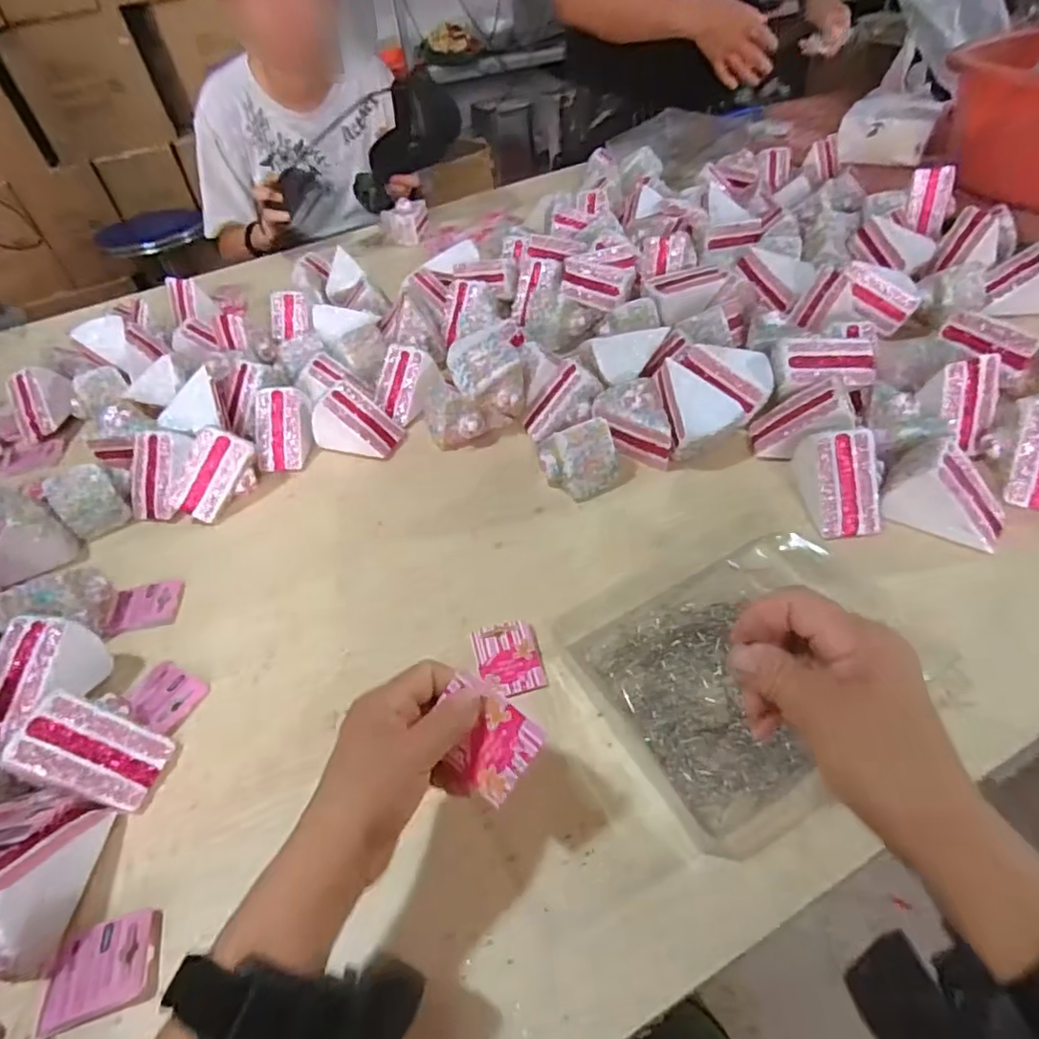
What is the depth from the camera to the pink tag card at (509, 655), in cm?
45.8
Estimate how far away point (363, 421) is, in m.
0.614
